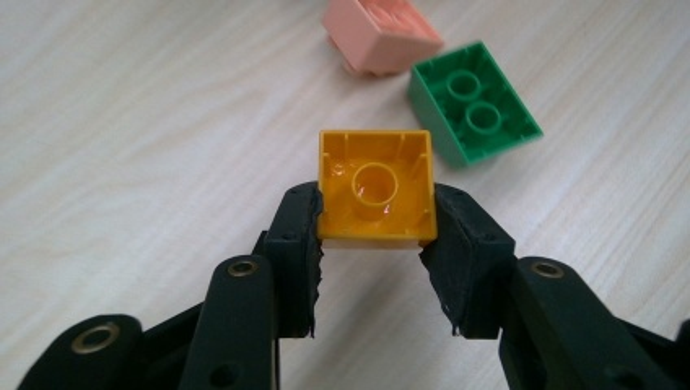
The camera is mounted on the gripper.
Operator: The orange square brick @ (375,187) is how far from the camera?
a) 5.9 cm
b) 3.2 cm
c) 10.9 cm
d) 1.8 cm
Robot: c
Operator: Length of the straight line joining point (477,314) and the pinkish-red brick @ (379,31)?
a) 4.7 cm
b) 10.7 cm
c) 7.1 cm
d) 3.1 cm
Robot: b
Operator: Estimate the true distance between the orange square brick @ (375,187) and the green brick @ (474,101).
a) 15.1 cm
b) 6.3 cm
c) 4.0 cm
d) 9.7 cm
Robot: b
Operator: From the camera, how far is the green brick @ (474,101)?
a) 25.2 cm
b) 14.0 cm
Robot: b
